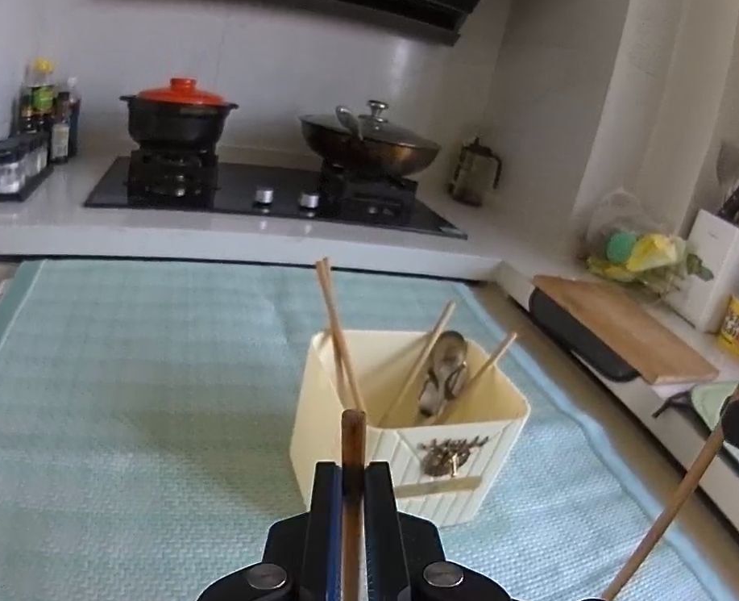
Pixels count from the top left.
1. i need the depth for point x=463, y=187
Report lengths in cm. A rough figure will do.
The camera depth at point x=463, y=187 is 138 centimetres.
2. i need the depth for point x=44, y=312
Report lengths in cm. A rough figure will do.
The camera depth at point x=44, y=312 is 55 centimetres.
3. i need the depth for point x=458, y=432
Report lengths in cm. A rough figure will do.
The camera depth at point x=458, y=432 is 34 centimetres.
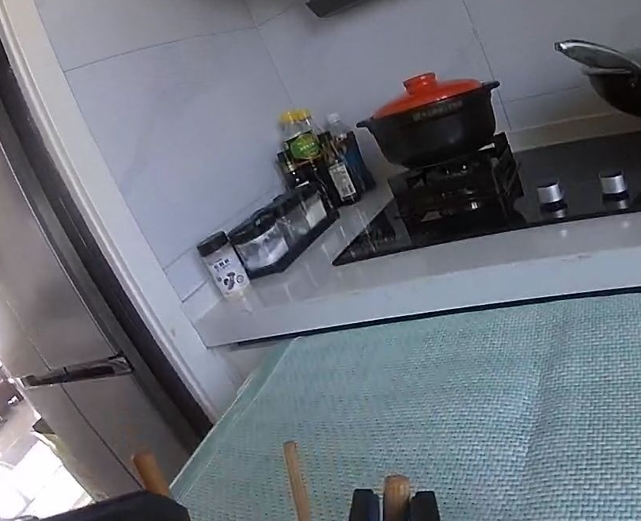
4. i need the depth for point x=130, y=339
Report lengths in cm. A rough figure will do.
The camera depth at point x=130, y=339 is 81 centimetres.
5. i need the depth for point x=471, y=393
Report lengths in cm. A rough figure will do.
The camera depth at point x=471, y=393 is 43 centimetres.
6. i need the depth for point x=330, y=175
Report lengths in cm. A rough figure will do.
The camera depth at point x=330, y=175 is 108 centimetres.
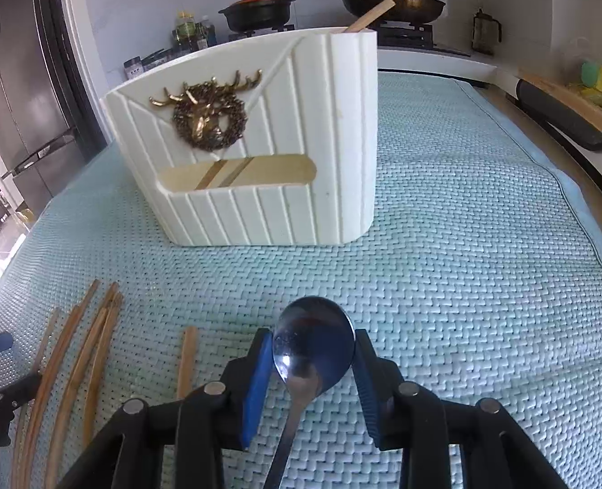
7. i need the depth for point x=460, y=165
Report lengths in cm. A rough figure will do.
The camera depth at point x=460, y=165 is 22 centimetres.
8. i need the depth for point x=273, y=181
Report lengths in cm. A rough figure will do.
The camera depth at point x=273, y=181 is 14 centimetres.
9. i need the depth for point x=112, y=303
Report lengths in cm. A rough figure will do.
The camera depth at point x=112, y=303 is 16 centimetres.
